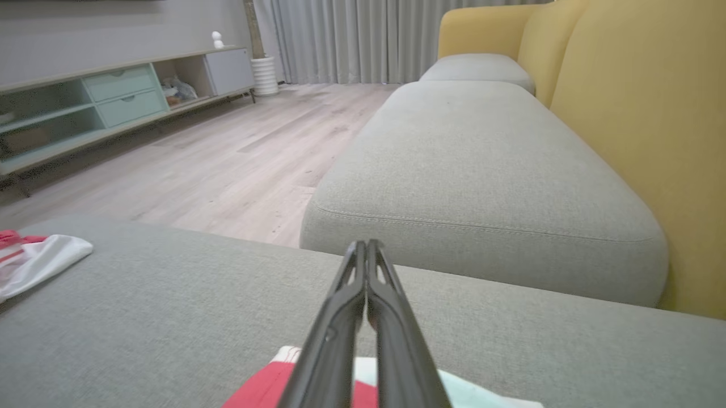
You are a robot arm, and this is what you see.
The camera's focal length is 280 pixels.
Input: How much farther off is point (x=313, y=133) than point (x=505, y=357)? I need it in mm. Roughly is fine. Digits only.
Output: 1684
Input: In the actual world, point (x=170, y=118) is how far from point (x=481, y=97)? I need it in mm. Roughly is fine. Digits only.
Output: 2703
Input: depth from camera for point (x=275, y=120)
I need it in mm. Roughly is fine. Digits only.
Output: 2206
Input: What's the camera's distance to point (x=481, y=97)? I need it in mm. Roughly is fine. Digits only.
Output: 854
Input: I'd like to know how much farther point (x=170, y=118) is than point (x=410, y=114) from where the camera is. I need it in mm. Roughly is fine. Digits only.
Output: 1707
Input: I'm wondering how far point (x=505, y=357) is from point (x=313, y=133). I need it in mm. Roughly is fine. Digits only.
Output: 1881
